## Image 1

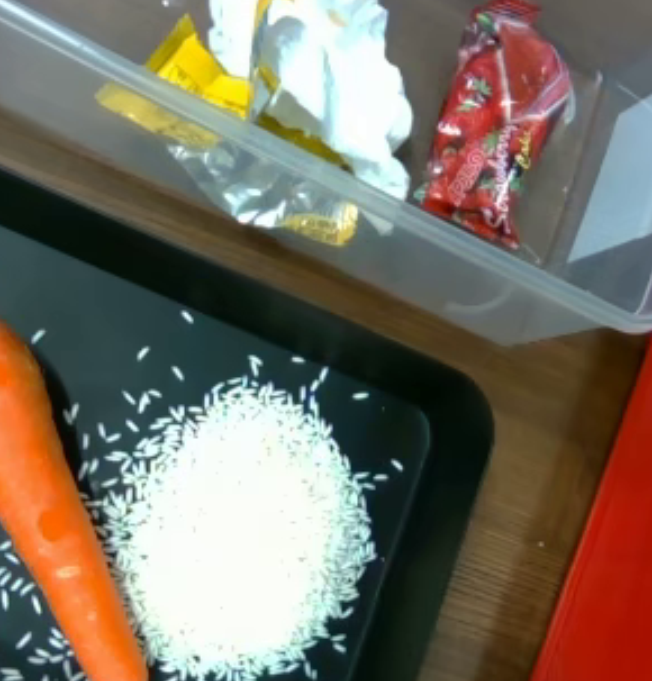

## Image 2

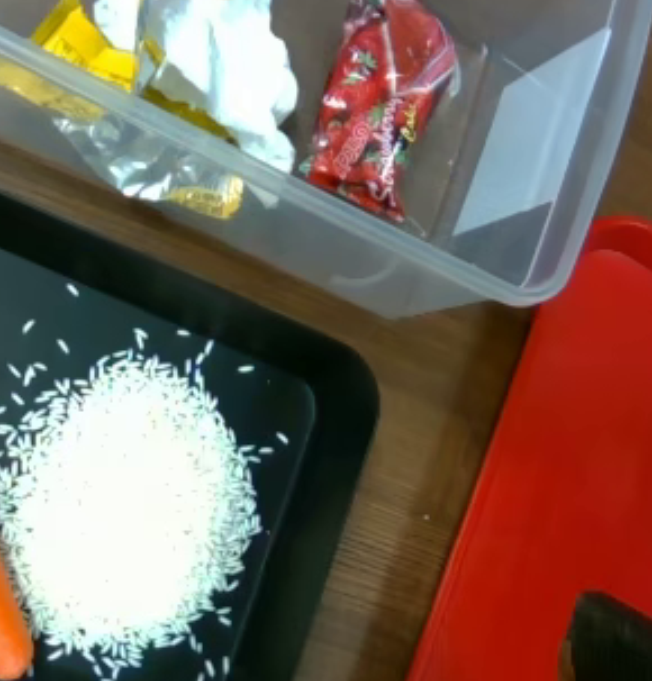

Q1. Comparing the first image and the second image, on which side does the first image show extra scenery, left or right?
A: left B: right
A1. A: left

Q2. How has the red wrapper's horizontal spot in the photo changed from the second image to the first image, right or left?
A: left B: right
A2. B: right

